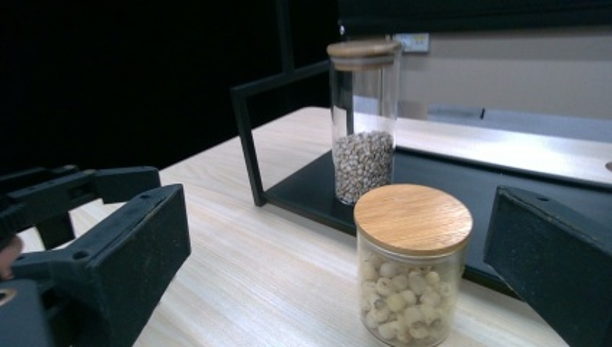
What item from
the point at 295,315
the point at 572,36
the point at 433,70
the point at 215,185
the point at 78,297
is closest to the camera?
the point at 78,297

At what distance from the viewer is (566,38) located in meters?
1.400

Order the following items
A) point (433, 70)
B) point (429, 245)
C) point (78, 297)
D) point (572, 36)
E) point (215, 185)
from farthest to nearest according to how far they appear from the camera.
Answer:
point (433, 70), point (572, 36), point (215, 185), point (429, 245), point (78, 297)

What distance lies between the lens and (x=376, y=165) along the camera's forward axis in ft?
1.108

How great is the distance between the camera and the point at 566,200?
33.6cm

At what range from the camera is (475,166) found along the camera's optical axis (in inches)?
16.22

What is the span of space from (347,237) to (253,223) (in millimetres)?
107

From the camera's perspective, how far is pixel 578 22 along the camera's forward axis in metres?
0.289

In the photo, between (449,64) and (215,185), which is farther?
(449,64)

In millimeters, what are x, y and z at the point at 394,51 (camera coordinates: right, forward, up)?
(83, 292, 114)

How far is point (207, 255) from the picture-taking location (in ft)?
1.015

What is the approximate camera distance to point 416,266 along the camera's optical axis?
0.175m

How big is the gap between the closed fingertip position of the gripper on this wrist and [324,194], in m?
0.271

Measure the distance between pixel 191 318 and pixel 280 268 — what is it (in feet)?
0.273

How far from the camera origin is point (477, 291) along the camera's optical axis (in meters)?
0.243

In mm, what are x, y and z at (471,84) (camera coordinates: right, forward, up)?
(901, 1701, 484)

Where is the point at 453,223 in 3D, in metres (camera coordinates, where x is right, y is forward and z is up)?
(0.088, 0.187, -0.030)

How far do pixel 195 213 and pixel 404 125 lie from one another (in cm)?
42.8

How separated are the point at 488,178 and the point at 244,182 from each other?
1.043 feet

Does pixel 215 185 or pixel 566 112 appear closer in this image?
pixel 215 185

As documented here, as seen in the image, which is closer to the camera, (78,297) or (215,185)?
(78,297)

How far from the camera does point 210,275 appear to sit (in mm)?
284

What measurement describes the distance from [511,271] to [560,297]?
0.52 inches

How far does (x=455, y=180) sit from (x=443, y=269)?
0.247 metres

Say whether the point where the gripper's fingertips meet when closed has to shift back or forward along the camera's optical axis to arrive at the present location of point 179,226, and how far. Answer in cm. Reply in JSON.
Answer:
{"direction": "back", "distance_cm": 2.5}

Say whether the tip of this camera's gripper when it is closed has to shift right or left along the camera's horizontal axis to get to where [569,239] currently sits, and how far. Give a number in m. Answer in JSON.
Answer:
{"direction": "right", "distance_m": 0.048}

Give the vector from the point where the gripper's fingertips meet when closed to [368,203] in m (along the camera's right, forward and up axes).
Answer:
(0.034, 0.103, -0.014)
